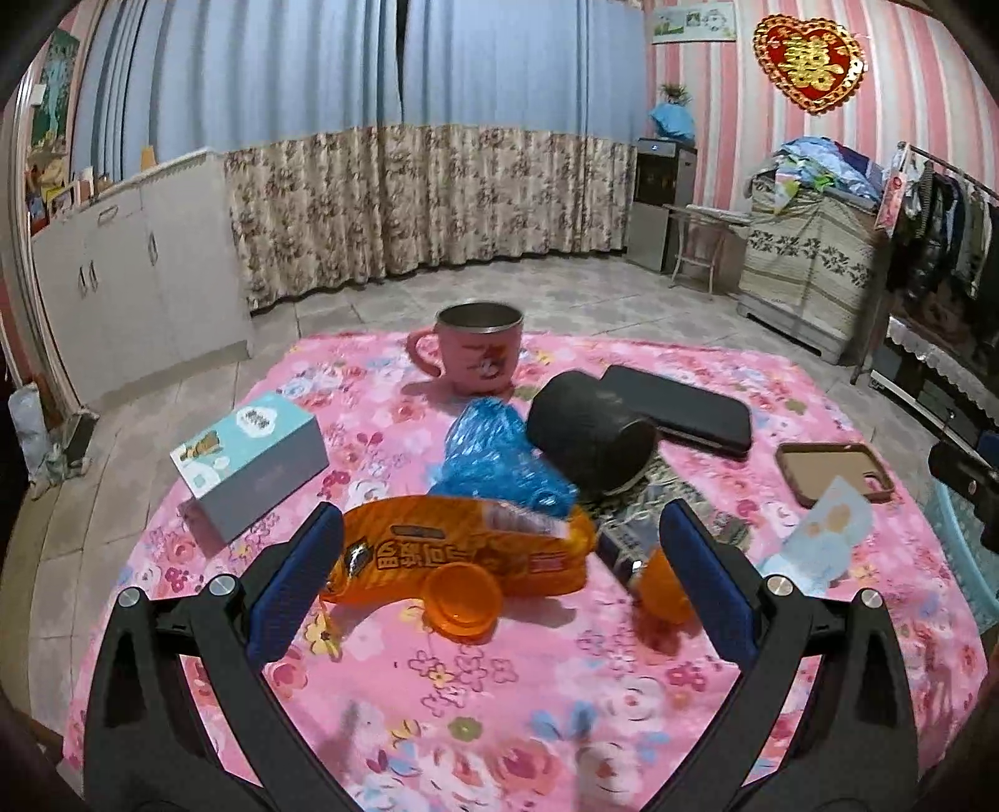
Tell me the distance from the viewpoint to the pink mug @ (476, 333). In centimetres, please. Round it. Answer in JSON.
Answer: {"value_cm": 32}
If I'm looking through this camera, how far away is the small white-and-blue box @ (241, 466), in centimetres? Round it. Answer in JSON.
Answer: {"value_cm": 21}
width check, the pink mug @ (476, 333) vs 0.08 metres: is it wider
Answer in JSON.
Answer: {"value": true}
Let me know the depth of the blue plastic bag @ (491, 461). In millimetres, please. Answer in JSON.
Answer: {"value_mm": 216}
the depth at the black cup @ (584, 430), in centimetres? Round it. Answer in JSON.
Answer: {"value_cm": 23}
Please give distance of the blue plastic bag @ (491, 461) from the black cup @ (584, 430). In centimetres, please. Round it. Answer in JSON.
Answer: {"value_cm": 6}
